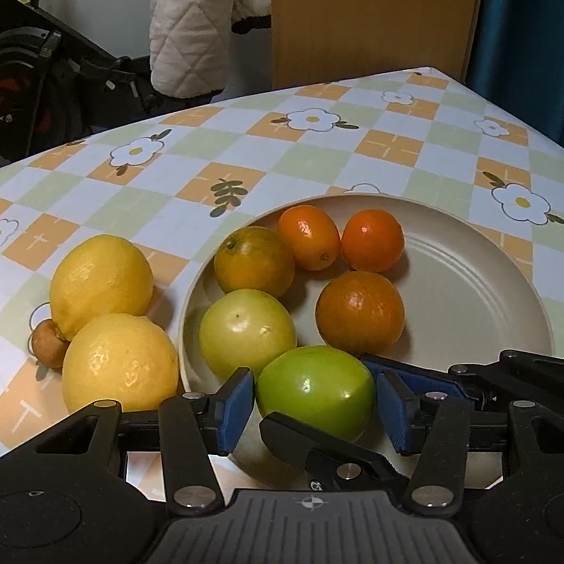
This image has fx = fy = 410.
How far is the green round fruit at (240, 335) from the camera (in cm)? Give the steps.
True span: about 4.4 cm
Edge pixels: (206, 363), (280, 303)
Span in pixels = sqrt((280 - 206)^2 + (363 - 303)^2) = 95 px
Distance = focal length * true span / span in pixels = 410 * 4.4 / 95 = 19.0 cm
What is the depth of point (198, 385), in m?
0.177
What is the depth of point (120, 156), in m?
0.349
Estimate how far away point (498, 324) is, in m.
0.217
